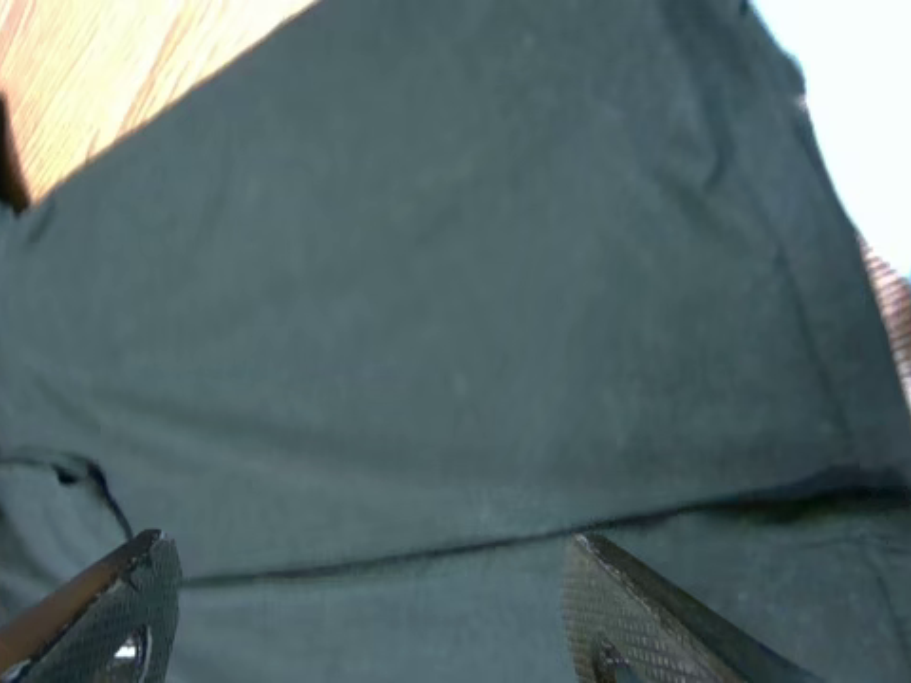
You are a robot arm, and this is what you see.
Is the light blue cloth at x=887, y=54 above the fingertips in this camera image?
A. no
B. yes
B
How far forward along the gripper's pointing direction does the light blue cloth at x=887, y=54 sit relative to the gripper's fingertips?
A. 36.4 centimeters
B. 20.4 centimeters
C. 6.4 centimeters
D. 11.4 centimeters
D
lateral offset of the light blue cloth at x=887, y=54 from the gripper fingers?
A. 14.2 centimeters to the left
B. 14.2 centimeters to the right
B
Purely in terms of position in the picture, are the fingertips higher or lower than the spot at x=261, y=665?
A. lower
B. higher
B
